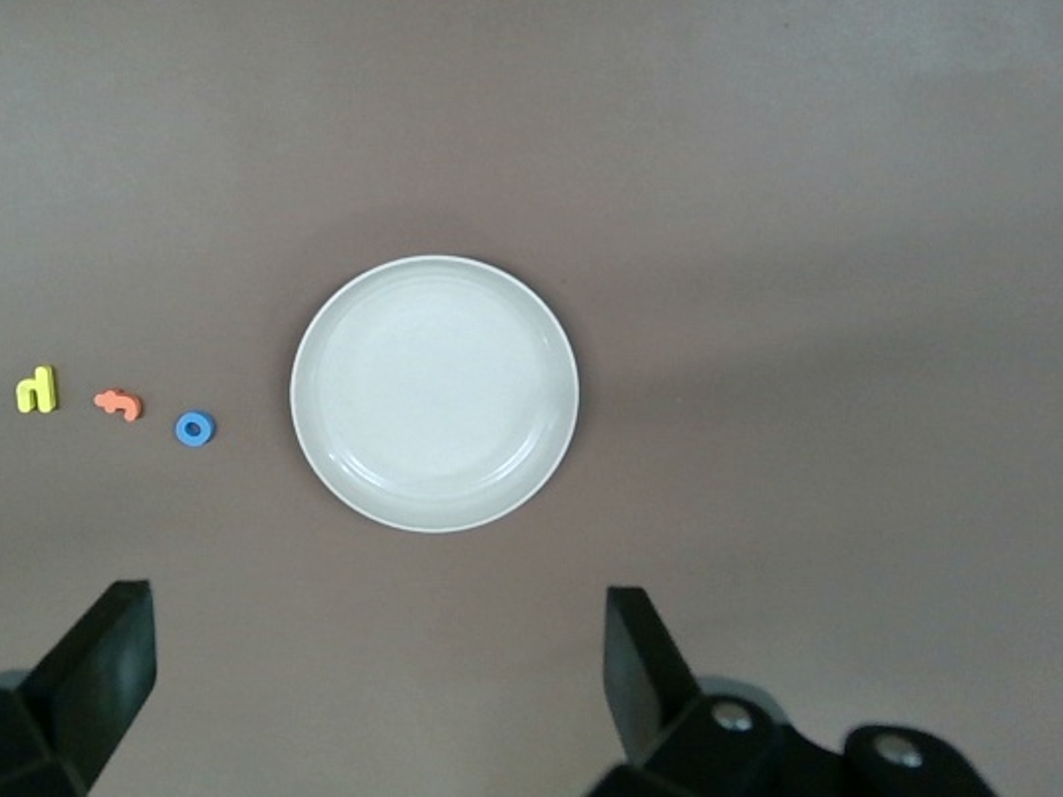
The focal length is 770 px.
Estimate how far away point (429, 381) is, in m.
0.548
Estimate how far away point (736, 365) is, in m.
0.551
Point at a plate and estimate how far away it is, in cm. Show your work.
Position in the image: (435, 375)
Opposite edges: (335, 493), (534, 294)
Size in the image = √((534 − 335)² + (493 − 294)²) = 281 px
Real size ≈ 19.8 cm
Depth = focal length × real size / size in the image = 770 × 19.8 / 281 = 54.3 cm
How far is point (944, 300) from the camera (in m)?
0.543
